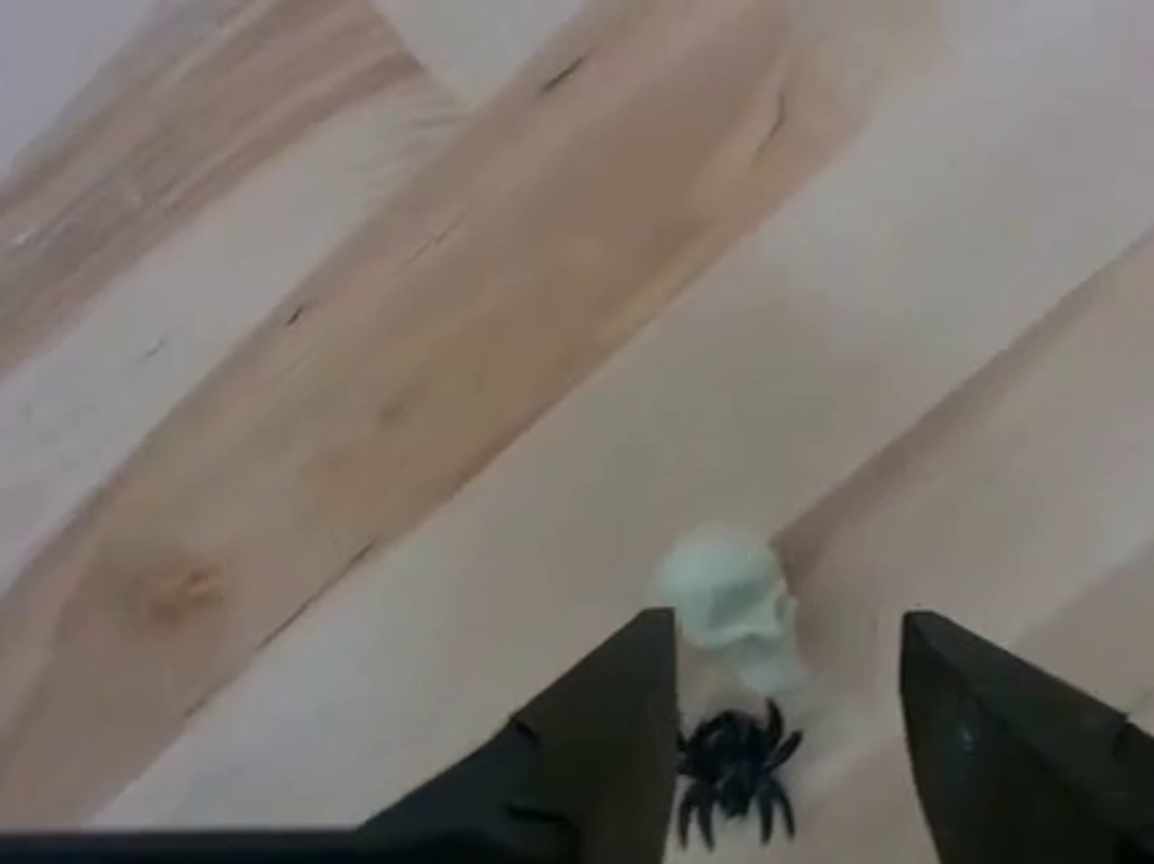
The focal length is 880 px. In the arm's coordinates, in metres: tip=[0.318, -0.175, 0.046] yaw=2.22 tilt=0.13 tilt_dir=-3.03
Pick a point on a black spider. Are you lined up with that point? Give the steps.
Black spider: pixel (732, 773)
Spot straight below the gripper: (751, 536)
Offset right in the picture ≈ -0.003 m
Offset up in the picture ≈ -0.048 m
Picture right, in the arm's axes = (cos(yaw), sin(yaw)) = (cos(2.22), sin(2.22)) = (-0.605, 0.797)
Picture up, in the arm's axes = (-sin(yaw), cos(yaw)) = (-0.797, -0.605)
Move = offset right × picture right + offset up × picture up = -0.003 × (-0.605, 0.797) + (-0.048) × (-0.797, -0.605) = (0.040, 0.027) m
Goal = tip + move = (0.318, -0.175) + (0.040, 0.027) = (0.358, -0.148) m
Distance to move = √(0.040² + 0.027²) = 0.048 m
Lined up (within 0.02 m)? 0.048 ≥ 0.02, so no
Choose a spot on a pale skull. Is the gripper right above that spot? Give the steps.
Pale skull: pixel (732, 589)
Spot straight below the gripper: (751, 536)
Offset right in the picture ≈ -0.004 m
Offset up in the picture ≈ -0.007 m
Picture right, in the arm's axes = (cos(yaw), sin(yaw)) = (cos(2.22), sin(2.22)) = (-0.605, 0.797)
Picture up, in the arm's axes = (-sin(yaw), cos(yaw)) = (-0.797, -0.605)
Move = offset right × picture right + offset up × picture up = -0.004 × (-0.605, 0.797) + (-0.007) × (-0.797, -0.605) = (0.008, 0.001) m
Goal = tip + move = (0.318, -0.175) + (0.008, 0.001) = (0.326, -0.174) m
Distance to move = √(0.008² + 0.001²) = 0.008 m
Lined up (within 0.02 m)? 0.008 < 0.02, so yes
